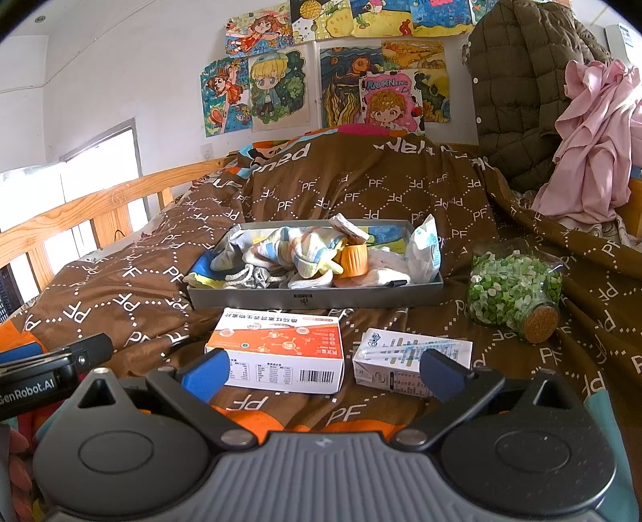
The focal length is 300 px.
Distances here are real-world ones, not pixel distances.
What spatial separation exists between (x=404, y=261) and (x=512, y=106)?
0.657m

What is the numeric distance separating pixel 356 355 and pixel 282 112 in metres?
1.142

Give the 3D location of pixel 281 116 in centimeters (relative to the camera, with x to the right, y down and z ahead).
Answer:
(-18.2, -67.7, 110.3)

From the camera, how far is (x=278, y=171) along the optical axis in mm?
732

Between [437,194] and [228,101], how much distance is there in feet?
3.461

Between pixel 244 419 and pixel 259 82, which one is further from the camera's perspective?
pixel 259 82

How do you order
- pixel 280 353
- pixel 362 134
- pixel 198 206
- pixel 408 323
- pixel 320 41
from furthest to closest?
pixel 320 41
pixel 362 134
pixel 198 206
pixel 408 323
pixel 280 353

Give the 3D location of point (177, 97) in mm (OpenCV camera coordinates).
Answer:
(-719, -882, 1121)

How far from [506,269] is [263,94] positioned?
3.880 feet

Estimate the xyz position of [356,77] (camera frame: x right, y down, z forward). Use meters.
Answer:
(0.124, -0.795, 0.980)

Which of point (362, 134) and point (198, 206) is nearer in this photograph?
point (198, 206)

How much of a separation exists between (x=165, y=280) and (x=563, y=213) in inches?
26.90

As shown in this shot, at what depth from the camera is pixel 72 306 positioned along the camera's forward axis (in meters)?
0.266

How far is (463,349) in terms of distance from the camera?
0.837 ft

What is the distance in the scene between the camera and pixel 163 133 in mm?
1217

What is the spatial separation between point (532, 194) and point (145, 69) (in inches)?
70.46

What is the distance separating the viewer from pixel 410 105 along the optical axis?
38.87 inches

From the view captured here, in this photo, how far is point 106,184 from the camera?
1416 millimetres

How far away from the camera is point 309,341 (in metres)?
0.273

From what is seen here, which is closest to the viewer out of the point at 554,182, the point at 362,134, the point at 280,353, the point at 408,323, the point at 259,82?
the point at 280,353

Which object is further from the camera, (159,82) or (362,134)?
(159,82)

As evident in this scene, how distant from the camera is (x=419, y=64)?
35.70 inches

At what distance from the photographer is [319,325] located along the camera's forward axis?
30.0 centimetres
